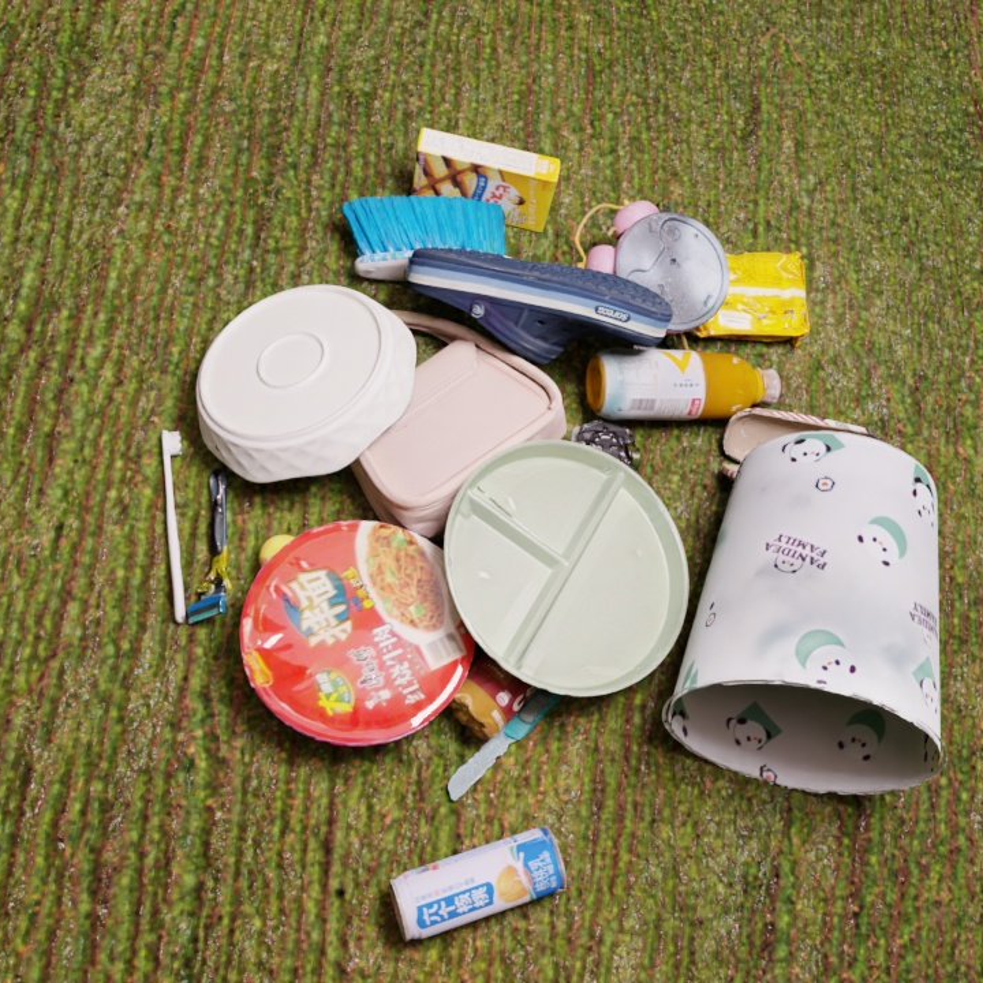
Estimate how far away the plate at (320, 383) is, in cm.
110.8
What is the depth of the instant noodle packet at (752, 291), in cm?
129.2
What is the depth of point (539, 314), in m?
1.101
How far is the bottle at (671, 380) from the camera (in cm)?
121.1
